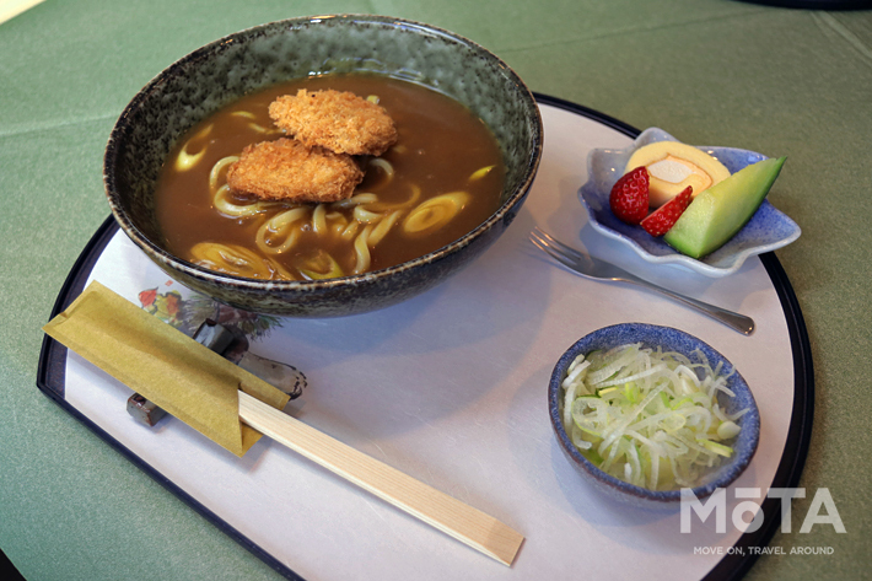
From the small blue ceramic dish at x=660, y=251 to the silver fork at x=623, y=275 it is 3 cm.
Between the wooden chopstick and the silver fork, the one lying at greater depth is the silver fork.
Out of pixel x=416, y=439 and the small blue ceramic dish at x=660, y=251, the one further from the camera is the small blue ceramic dish at x=660, y=251.
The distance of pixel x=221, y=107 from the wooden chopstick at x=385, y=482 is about 25 cm.
